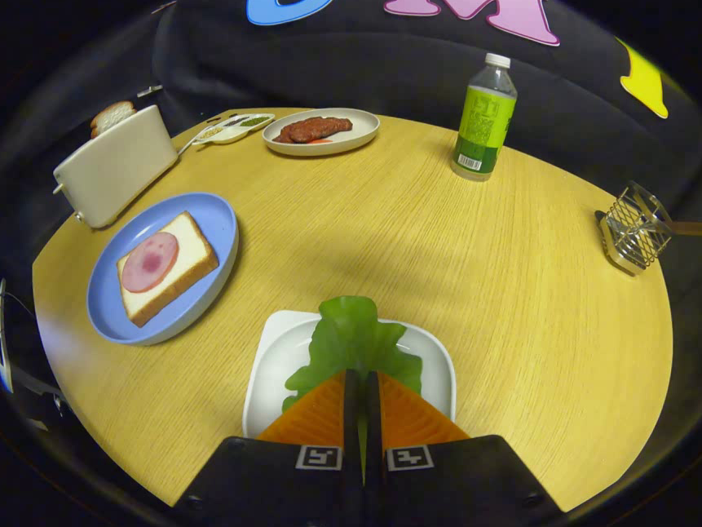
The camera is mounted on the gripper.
- Camera-to-small divided dish range? Write 'unknown' for anything that's not in the picture.
- roughly 46.6 cm
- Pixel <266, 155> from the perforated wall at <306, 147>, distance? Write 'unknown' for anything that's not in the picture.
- unknown
